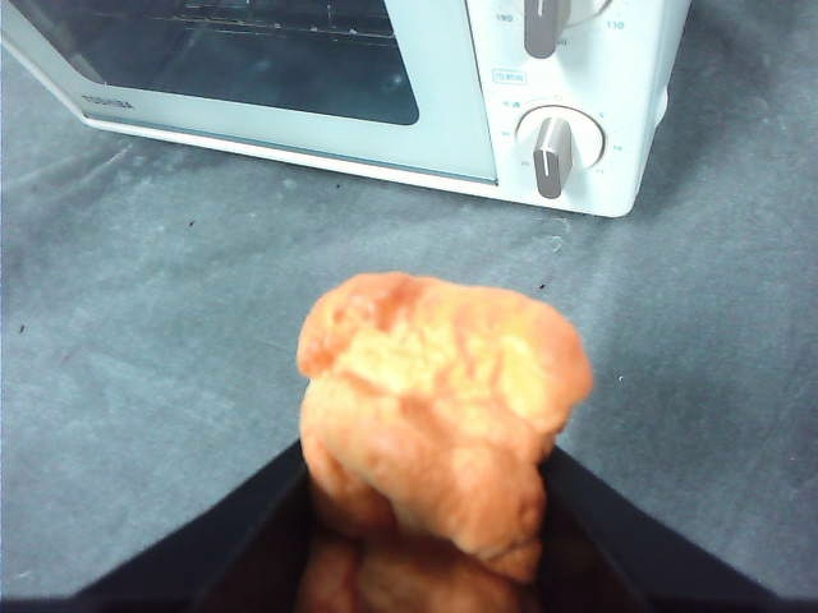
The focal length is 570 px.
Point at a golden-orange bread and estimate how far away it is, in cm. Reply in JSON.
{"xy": [441, 397], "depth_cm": 8.7}
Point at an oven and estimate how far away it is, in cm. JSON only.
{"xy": [320, 75], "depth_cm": 38.4}
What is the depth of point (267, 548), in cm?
8.6
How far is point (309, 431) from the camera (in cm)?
9.1
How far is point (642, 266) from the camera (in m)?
0.29
